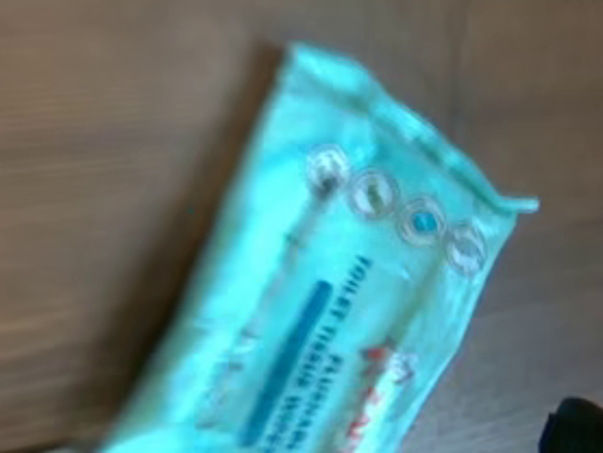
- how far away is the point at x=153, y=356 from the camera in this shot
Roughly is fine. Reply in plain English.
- Measured from the camera, the point at x=153, y=356 is 20 centimeters away.
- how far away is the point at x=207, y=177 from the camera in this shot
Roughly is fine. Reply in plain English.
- Measured from the camera, the point at x=207, y=177 is 19 centimeters away.
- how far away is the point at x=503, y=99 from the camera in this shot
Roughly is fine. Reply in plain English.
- Measured from the camera, the point at x=503, y=99 is 24 centimeters away.
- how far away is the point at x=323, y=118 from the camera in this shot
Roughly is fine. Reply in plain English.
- Measured from the camera, the point at x=323, y=118 is 19 centimeters away.
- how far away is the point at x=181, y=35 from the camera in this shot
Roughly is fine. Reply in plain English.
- Measured from the camera, the point at x=181, y=35 is 18 centimeters away.
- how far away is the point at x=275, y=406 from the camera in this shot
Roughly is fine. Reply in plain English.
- Measured from the camera, the point at x=275, y=406 is 19 centimeters away.
